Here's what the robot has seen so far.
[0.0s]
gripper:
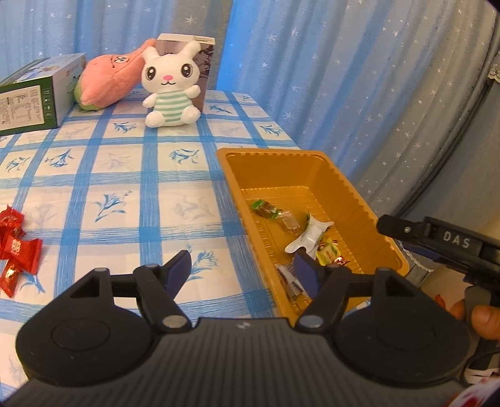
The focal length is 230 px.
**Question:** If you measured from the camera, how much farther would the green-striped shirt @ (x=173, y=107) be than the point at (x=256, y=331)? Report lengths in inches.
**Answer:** 15 inches

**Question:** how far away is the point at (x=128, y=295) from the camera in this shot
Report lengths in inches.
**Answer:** 3 inches

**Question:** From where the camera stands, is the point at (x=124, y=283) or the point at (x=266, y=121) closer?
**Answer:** the point at (x=124, y=283)

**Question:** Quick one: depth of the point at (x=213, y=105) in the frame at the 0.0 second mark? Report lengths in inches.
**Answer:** 24 inches

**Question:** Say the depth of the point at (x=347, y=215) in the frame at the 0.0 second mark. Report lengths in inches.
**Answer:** 14 inches

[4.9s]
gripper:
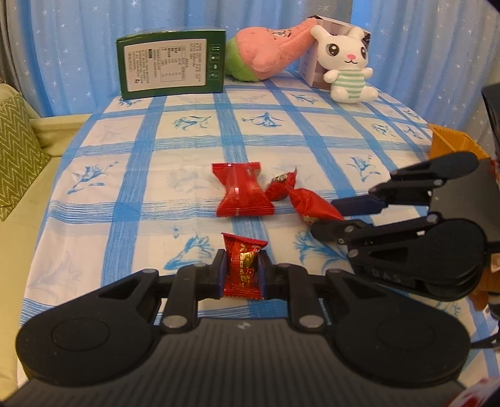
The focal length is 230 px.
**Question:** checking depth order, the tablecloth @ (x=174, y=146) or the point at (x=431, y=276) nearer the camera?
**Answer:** the point at (x=431, y=276)

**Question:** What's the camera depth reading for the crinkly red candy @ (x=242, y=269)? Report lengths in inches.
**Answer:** 6 inches

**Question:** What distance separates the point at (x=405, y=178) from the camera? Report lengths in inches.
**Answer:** 6 inches

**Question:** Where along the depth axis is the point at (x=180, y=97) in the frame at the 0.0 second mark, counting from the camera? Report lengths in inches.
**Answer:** 17 inches

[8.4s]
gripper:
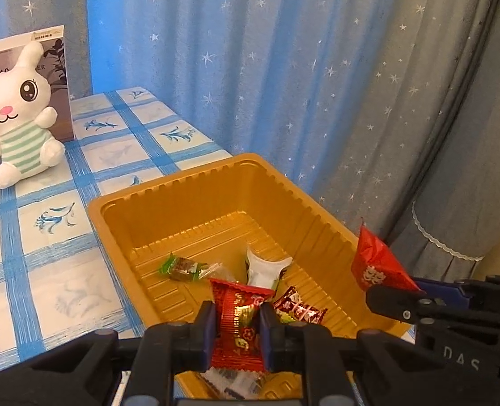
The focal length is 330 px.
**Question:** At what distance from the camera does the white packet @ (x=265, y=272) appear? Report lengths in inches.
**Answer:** 13 inches

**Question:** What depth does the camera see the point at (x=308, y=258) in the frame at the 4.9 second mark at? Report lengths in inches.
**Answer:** 7 inches

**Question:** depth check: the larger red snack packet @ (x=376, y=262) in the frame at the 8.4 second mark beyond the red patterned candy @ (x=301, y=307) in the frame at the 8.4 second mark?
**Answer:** no

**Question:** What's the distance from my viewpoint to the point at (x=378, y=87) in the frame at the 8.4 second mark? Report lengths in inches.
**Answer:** 38 inches

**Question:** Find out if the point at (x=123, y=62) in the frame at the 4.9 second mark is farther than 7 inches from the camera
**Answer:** yes

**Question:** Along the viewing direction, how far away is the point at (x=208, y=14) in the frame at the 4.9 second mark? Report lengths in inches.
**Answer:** 23 inches

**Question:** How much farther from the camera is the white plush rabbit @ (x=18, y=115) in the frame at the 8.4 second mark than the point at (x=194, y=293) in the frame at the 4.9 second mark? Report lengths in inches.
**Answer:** 11 inches

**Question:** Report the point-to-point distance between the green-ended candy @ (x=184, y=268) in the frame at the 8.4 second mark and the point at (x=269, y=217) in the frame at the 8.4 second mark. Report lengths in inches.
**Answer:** 5 inches

